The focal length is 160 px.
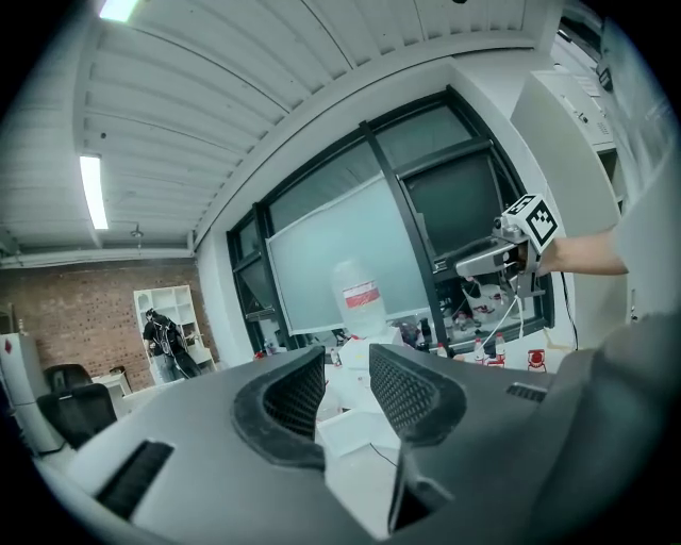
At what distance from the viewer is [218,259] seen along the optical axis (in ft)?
7.155

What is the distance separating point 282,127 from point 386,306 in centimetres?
199.7

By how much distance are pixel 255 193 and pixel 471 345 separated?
286.0 cm

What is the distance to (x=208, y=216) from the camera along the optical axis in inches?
79.99

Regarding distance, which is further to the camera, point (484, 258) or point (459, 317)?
point (459, 317)

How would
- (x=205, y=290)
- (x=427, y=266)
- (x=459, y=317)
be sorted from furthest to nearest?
(x=205, y=290), (x=459, y=317), (x=427, y=266)

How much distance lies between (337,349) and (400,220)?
4.894ft

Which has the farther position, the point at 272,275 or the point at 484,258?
the point at 272,275

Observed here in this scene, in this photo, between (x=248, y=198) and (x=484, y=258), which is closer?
(x=484, y=258)

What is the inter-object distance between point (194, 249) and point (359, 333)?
350.0cm

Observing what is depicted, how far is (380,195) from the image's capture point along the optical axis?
1.326m

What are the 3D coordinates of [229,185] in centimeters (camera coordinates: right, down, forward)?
(-145.7, -108.2, 167.0)

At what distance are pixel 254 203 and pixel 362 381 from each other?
7.726ft

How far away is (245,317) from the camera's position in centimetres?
225.9

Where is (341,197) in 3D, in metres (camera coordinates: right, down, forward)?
(-0.014, -0.708, 1.488)

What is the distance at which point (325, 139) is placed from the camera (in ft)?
4.525

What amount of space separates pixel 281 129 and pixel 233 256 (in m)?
2.052

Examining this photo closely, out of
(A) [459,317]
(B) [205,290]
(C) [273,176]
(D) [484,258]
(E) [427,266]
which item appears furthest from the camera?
(B) [205,290]

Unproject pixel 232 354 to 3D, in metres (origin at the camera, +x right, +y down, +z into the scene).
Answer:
(-1.805, 1.407, 2.141)

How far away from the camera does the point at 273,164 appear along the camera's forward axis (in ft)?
4.935

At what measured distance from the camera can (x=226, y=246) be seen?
2339 mm

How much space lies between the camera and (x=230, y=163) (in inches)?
56.94

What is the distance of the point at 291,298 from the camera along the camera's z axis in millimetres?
1879
